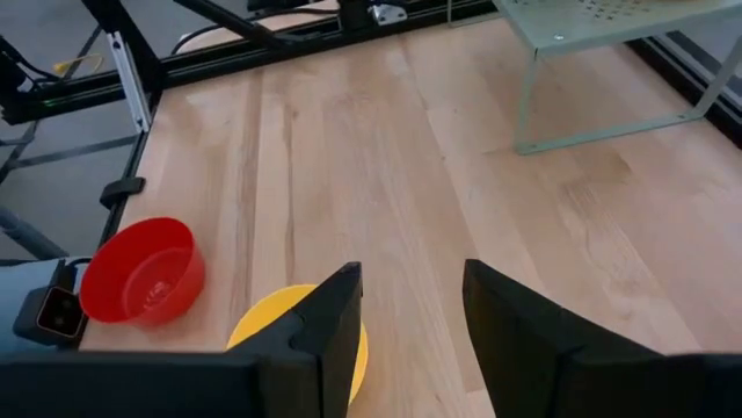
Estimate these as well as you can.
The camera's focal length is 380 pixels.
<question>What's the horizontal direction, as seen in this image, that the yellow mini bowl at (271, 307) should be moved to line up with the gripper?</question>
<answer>right</answer>
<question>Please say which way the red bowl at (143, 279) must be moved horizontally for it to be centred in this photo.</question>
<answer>right</answer>
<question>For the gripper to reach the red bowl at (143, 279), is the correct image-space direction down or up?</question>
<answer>down</answer>
